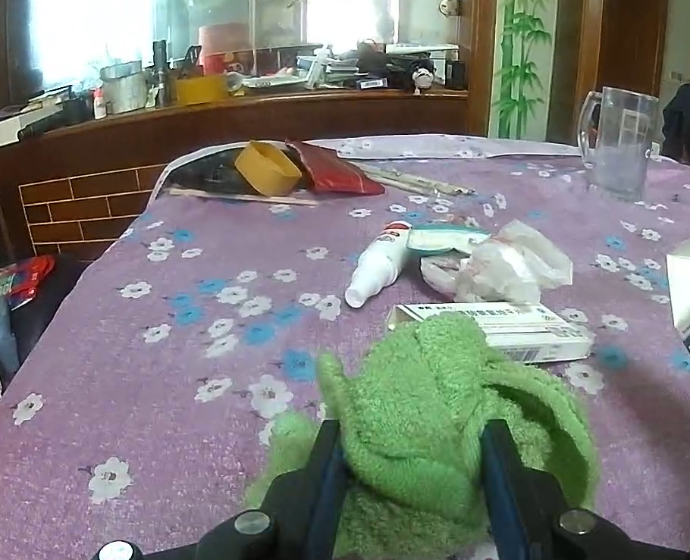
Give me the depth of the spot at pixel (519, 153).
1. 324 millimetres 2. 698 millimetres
2
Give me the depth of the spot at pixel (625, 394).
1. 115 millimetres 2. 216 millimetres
2
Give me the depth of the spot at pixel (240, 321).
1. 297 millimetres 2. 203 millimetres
1
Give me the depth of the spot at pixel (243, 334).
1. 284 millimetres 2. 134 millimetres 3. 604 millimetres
1
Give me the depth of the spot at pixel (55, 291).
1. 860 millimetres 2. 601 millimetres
1
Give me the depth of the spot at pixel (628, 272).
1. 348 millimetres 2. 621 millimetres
1
